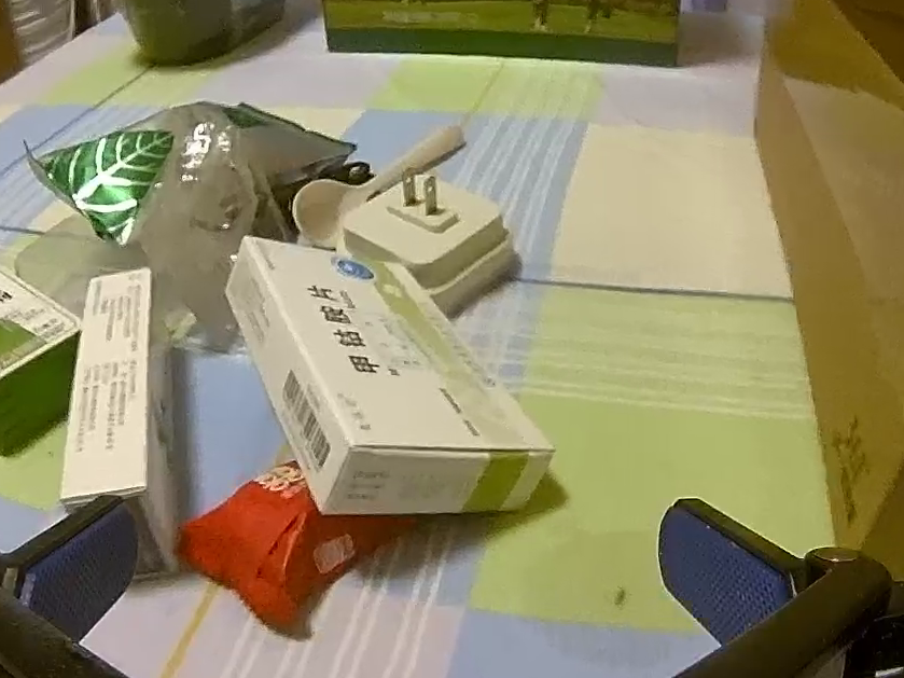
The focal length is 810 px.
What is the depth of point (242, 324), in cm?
28.1
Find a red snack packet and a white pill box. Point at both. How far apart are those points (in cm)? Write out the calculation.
Red snack packet: pixel (282, 536), depth ≈ 22.3 cm
White pill box: pixel (379, 378), depth ≈ 24.2 cm
Offset across the image ≈ 5.1 cm
Depth offset = 24.2 − 22.3 = 1.9 cm
Distance = √(offset across the image² + depth offset²) = √(5.1² + 1.9²) = 5.4 cm
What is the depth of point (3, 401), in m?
0.272
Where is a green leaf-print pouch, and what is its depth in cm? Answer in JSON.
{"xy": [108, 180], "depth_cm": 34.0}
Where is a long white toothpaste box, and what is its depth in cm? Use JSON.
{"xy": [108, 384], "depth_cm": 25.2}
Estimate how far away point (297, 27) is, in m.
0.672
